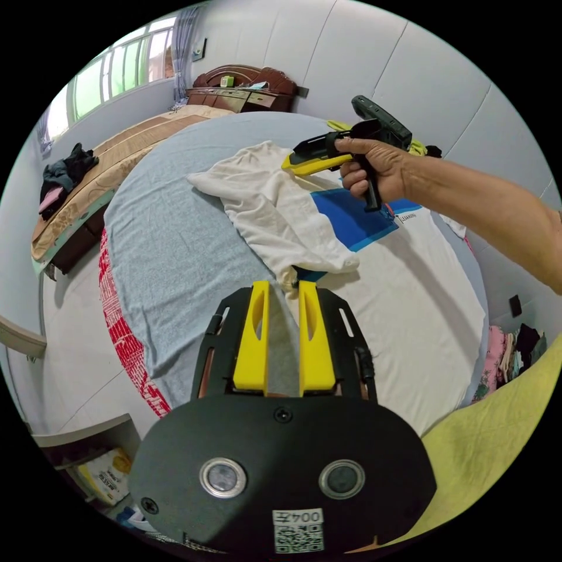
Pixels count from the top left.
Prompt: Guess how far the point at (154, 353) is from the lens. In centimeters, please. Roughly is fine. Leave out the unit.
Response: 13

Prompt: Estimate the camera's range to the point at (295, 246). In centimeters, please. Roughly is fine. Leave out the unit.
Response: 20

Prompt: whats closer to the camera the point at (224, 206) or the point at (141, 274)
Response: point at (141, 274)

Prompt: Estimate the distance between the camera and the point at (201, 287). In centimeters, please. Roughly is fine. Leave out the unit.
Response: 17

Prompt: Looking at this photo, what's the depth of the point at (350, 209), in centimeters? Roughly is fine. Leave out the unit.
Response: 29

